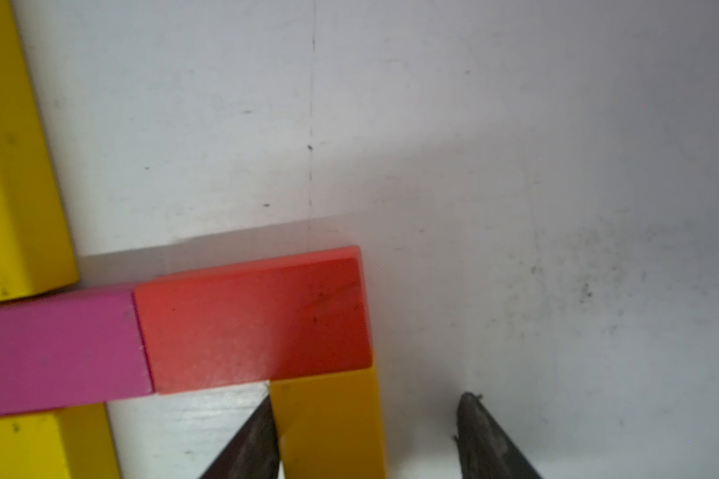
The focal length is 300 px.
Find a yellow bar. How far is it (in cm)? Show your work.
Location: (326, 408)
Endpoints: (280, 450), (382, 436)
Apparent span = √((382 - 280)² + (450 - 436)²) = 103 px
True span ≈ 2.8 cm
Depth = focal length · true span / apparent span = 300 · 2.8 / 103 = 8.2 cm
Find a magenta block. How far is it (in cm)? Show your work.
Location: (54, 351)
Endpoints: (32, 299), (48, 408)
Apparent span = √((48 - 32)² + (408 - 299)²) = 110 px
True span ≈ 3.0 cm
Depth = focal length · true span / apparent span = 300 · 3.0 / 110 = 8.2 cm
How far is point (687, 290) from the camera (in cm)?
9.6
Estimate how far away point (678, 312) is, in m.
0.096
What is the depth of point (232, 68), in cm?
8.6
